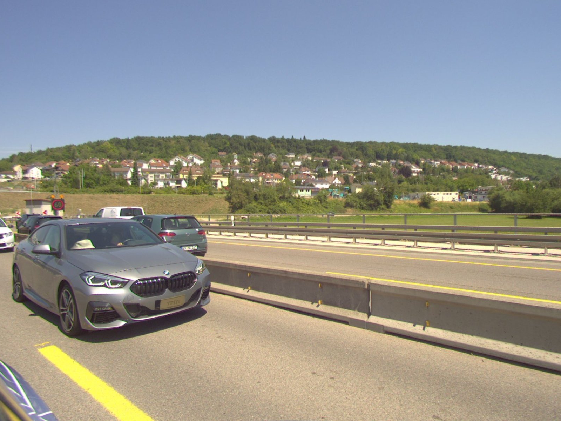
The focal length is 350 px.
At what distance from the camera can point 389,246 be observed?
13.5m

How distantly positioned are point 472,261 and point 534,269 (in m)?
1.75

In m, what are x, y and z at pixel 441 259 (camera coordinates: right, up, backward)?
(4.94, -1.45, -10.52)

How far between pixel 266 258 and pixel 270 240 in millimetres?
6489

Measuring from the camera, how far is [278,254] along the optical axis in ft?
41.3

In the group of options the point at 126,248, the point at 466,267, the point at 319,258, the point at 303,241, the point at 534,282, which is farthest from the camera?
the point at 303,241

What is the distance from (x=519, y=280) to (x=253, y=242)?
12.3 metres

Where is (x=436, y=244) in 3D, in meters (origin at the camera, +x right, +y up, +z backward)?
(6.06, -1.28, -13.36)

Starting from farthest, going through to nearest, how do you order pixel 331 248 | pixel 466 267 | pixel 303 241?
pixel 303 241 → pixel 331 248 → pixel 466 267

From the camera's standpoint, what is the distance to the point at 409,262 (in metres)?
9.98

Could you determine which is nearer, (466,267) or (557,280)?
(557,280)

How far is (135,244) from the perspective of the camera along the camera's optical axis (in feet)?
20.6

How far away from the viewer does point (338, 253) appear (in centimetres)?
1251

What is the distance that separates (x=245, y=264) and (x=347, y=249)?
5.07m

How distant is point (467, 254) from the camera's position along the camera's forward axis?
1102 centimetres

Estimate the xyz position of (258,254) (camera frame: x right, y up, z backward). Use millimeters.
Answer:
(-769, -1527, -12671)

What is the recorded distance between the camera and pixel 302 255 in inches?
479

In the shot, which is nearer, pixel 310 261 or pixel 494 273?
pixel 494 273

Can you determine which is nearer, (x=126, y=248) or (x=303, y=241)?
(x=126, y=248)

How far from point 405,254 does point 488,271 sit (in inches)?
147

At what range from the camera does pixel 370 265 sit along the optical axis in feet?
31.3

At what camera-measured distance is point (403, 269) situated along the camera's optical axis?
28.7 feet

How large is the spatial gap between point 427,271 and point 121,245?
686 cm
